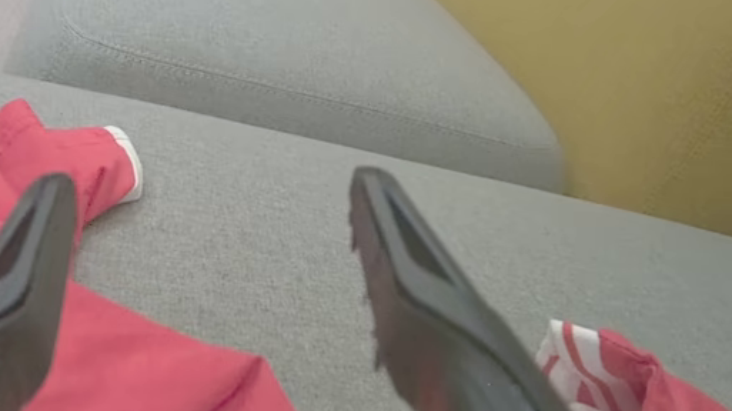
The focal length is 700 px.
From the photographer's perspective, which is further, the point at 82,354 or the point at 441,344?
the point at 82,354

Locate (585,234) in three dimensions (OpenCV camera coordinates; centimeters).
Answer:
(13.8, 1.7, 49.3)

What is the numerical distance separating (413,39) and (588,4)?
219mm

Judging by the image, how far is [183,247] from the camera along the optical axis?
0.307 m

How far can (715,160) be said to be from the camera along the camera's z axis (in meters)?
0.726

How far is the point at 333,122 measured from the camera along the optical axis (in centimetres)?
63.9

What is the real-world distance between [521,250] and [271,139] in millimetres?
162

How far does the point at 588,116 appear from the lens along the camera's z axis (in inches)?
32.03

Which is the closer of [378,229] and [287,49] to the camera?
[378,229]

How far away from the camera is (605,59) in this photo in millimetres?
805

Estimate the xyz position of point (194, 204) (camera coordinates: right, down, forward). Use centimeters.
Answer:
(-8.3, 0.0, 33.7)

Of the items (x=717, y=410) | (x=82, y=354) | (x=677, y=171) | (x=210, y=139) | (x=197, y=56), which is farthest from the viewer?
(x=677, y=171)

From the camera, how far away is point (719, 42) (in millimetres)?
695

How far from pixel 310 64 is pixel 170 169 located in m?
0.310

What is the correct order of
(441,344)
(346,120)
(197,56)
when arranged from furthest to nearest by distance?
(346,120) → (197,56) → (441,344)

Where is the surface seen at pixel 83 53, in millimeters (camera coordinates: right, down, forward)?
(-236, -128, 551)

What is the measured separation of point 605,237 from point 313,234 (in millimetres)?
231

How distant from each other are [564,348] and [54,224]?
0.236 metres

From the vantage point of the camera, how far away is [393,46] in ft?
2.402

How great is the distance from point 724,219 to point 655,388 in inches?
21.32

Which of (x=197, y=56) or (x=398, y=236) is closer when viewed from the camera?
(x=398, y=236)

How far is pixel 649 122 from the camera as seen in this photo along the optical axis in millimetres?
750

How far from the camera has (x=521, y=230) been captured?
0.457 meters
